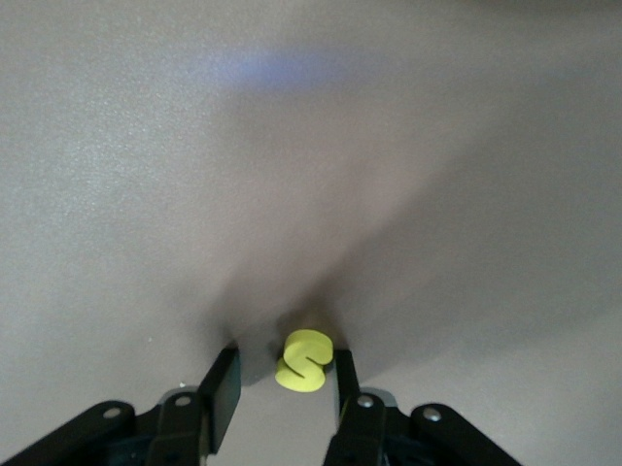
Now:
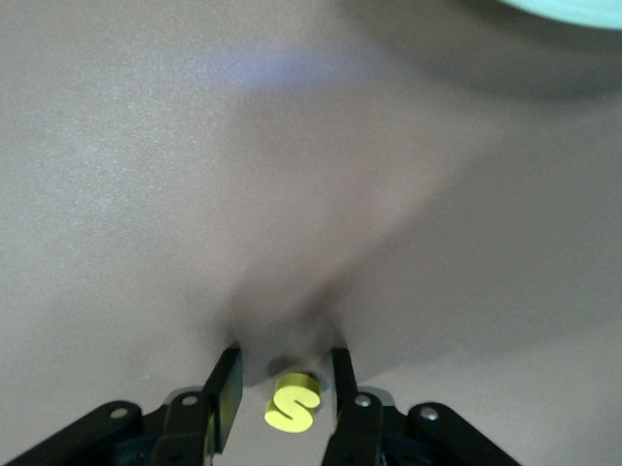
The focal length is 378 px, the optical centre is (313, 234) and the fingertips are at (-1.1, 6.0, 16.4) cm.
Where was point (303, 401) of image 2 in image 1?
[315, 357]
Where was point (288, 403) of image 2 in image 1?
[299, 360]
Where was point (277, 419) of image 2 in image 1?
[288, 378]
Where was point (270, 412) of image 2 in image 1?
[280, 370]
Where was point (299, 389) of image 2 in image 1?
[310, 344]
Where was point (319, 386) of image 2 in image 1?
[330, 346]
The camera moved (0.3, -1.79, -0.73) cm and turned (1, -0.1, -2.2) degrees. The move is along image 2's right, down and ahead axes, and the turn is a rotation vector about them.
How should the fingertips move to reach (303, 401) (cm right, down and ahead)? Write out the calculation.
In image 1: (315, 357)
Lens distortion: small
Corrected for the turn = (315, 357) rotated by (-1, 0.1, 2.2) degrees = (311, 364)
Disparity in y = 364 - 401 = -37 px
Pixels from centre = 364 - 234 = 130 px
Depth = (focal length · move down - pixels from centre · move ahead) / disparity = (378 · (-1.79) - 130 · (-0.73)) / (-37) = (-676.62 - (-94.9)) / (-37) = -581.72 / (-37) = 15.7 cm
Right of the camera = (x - centre x) · depth / focal length = (303 - 313) · 15.7 / 378 = -0.4 cm
Down from the camera = (y - centre y) · depth / focal length = (401 - 234) · 15.7 / 378 = 6.9 cm
From the fingertips = (right, down, depth) - fingertips = (-0.4, 6.9, 15.7) - (-1.1, 6.0, 16.4) = (0.7, 0.9, -0.7) cm
Would the fingertips close on that exact spot? yes
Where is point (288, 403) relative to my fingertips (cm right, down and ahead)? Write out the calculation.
In image 1: (299, 360)
Lens distortion: small
Corrected for the turn = (299, 360) rotated by (-1, 0.1, 2.2) degrees = (295, 367)
Disparity in y = 367 - 403 = -36 px
Pixels from centre = 367 - 234 = 133 px
Depth = (focal length · move down - pixels from centre · move ahead) / disparity = (378 · (-1.79) - 133 · (-0.73)) / (-36) = (-676.62 - (-97.09)) / (-36) = -579.53 / (-36) = 16.1 cm
Right of the camera = (x - centre x) · depth / focal length = (288 - 313) · 16.1 / 378 = -1.1 cm
Down from the camera = (y - centre y) · depth / focal length = (403 - 234) · 16.1 / 378 = 7.2 cm
From the fingertips = (right, down, depth) - fingertips = (-1.1, 7.2, 16.1) - (-1.1, 6.0, 16.4) = (0.0, 1.2, -0.3) cm
Would the fingertips close on that exact spot? maybe
